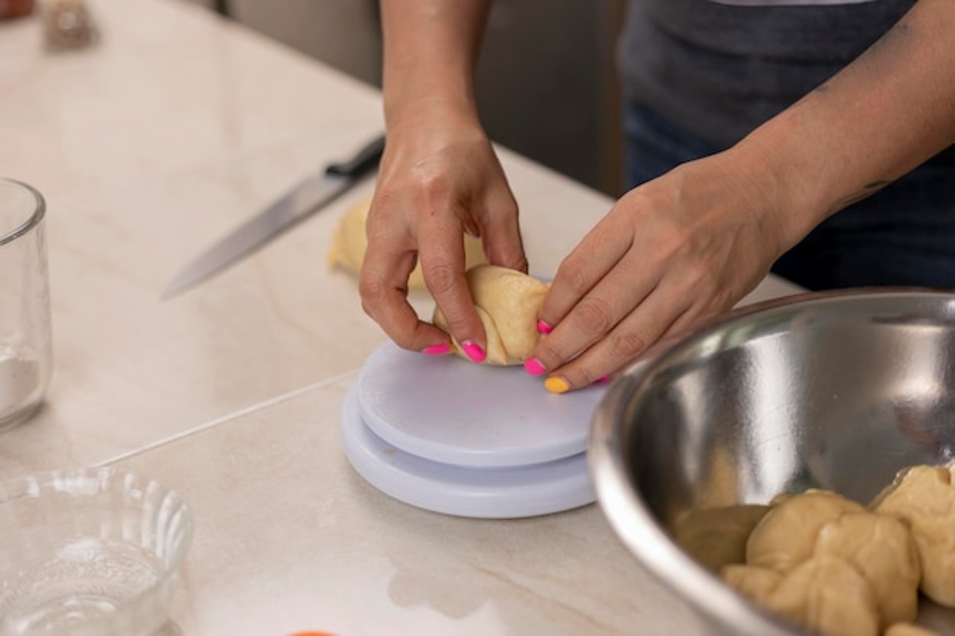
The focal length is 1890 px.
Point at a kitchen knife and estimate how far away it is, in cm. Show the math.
Position in the image: (279, 217)
Edges: (162, 295), (383, 147)
Apparent span = sqrt((383 - 162)^2 + (295 - 147)^2) = 266 px
True span ≈ 19.5 cm
Depth = focal length * true span / apparent span = 1890 * 19.5 / 266 = 138.6 cm
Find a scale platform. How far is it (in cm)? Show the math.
Position in the image: (467, 436)
Edges: (342, 409), (586, 461)
Apparent span = sqrt((586 - 342)^2 + (461 - 409)^2) = 249 px
True span ≈ 14.0 cm
Depth = focal length * true span / apparent span = 1890 * 14.0 / 249 = 106.3 cm
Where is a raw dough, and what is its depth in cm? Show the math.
Position in the image: (357, 246)
Edges: (331, 238), (485, 261)
Apparent span = sqrt((485 - 331)^2 + (261 - 238)^2) = 156 px
True span ≈ 10.7 cm
Depth = focal length * true span / apparent span = 1890 * 10.7 / 156 = 129.6 cm
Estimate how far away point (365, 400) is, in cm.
109.4
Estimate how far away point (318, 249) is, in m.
1.350
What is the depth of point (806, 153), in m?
1.061
